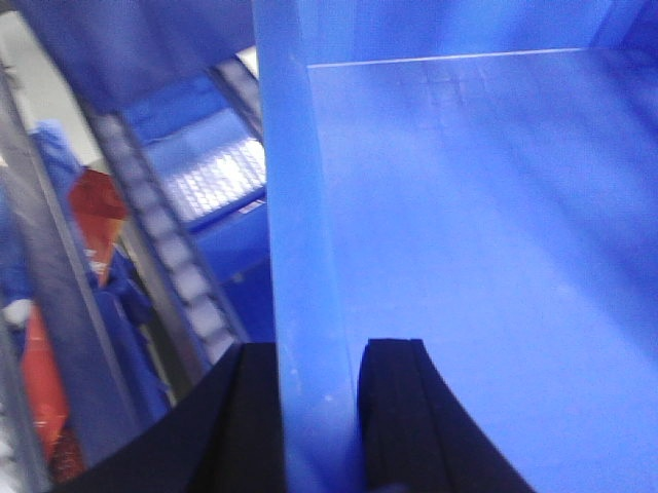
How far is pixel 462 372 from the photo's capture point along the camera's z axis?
0.863 ft

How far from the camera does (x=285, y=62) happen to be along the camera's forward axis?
7.89 inches

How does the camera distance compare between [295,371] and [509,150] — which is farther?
[509,150]

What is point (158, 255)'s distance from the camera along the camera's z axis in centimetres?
46.1

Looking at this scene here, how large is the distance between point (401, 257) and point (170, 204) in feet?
0.945

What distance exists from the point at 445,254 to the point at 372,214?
50 millimetres

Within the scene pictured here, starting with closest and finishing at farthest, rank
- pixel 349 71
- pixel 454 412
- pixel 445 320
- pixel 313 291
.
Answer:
pixel 454 412
pixel 313 291
pixel 445 320
pixel 349 71

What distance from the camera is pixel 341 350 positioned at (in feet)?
0.398

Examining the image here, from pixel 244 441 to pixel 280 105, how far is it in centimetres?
12.8

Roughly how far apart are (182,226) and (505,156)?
0.295 metres

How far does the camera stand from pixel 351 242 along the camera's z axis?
30.4 cm

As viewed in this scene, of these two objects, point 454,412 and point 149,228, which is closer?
point 454,412

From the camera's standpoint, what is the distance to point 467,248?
291 millimetres

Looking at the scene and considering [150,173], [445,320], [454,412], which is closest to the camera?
[454,412]

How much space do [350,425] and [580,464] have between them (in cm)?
18.6

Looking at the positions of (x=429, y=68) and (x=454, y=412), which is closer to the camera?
(x=454, y=412)

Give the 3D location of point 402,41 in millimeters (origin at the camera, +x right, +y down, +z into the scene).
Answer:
(62, -134, 374)

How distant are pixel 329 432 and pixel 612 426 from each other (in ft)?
0.681

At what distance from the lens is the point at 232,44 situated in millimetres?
570

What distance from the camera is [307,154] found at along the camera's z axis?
172 mm

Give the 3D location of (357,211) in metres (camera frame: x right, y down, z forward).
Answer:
(0.025, -0.008, 0.314)

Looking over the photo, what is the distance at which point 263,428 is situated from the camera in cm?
8.6

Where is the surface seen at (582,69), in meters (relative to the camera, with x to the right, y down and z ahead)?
(0.203, -0.119, 0.394)
